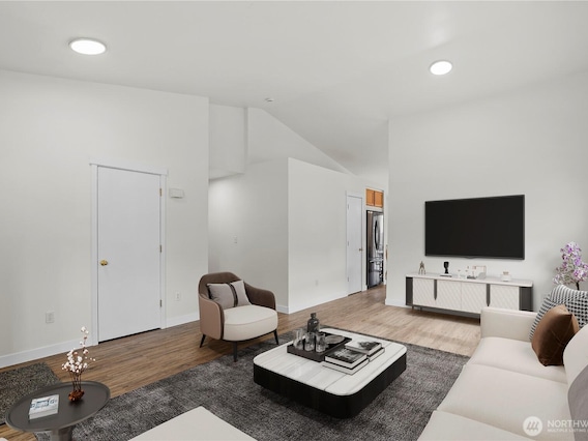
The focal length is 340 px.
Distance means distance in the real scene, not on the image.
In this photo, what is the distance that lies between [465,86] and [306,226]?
2961 mm

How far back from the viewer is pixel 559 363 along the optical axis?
2.09 m

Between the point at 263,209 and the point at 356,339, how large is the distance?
306cm

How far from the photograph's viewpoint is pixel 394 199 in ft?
18.7

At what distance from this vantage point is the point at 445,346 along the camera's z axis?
3717 millimetres

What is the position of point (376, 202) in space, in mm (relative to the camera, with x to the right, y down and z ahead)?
(1857, -410, 7750)

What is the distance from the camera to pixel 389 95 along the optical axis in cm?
485

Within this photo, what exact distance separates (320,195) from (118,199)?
3.20 m

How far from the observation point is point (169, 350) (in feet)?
11.9

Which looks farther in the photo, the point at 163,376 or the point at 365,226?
the point at 365,226

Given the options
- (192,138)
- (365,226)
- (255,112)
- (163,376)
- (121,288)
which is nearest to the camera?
(163,376)

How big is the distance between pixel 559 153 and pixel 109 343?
5927 millimetres

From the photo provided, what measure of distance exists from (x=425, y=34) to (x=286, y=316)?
3.92 metres

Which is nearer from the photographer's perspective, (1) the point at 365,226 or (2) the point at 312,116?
(2) the point at 312,116

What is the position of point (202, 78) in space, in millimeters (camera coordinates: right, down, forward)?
(-1118, -1733, 4121)

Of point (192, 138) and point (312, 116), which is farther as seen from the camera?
point (312, 116)

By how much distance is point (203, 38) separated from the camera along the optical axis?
3.16m

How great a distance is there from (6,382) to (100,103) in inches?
116

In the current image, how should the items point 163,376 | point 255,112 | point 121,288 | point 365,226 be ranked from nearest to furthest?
point 163,376
point 121,288
point 255,112
point 365,226

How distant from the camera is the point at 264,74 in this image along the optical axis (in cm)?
416

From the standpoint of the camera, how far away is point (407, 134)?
5549mm

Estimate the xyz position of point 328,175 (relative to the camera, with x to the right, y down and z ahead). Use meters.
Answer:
(0.62, -0.81, 6.16)

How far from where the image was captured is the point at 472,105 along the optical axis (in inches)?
195
